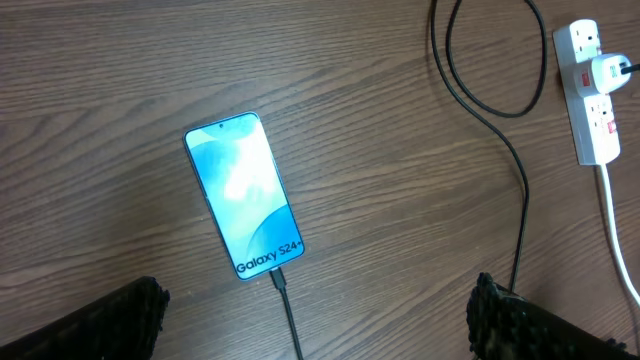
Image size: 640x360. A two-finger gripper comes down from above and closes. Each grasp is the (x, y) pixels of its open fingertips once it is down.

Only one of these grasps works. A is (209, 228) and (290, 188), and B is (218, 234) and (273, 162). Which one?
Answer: A

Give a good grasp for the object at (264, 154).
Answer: [[202, 214], [287, 181]]

